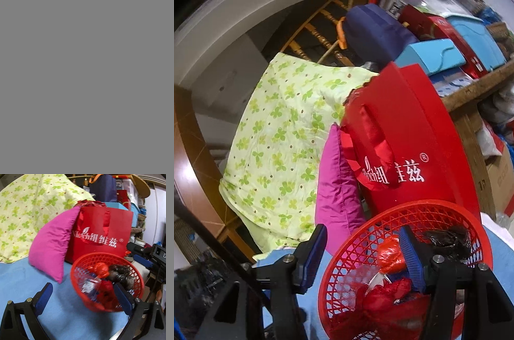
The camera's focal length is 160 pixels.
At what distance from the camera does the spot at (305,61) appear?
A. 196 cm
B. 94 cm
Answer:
B
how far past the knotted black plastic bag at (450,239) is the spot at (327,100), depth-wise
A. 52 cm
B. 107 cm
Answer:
A
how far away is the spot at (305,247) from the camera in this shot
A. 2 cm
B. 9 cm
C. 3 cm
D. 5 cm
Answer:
B
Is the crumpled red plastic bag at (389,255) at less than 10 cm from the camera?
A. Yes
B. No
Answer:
B
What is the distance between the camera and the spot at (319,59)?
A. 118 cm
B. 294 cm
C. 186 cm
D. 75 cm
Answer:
A
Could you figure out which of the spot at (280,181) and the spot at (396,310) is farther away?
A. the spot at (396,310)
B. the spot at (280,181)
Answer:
B
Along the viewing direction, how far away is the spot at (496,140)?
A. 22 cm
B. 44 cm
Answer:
B
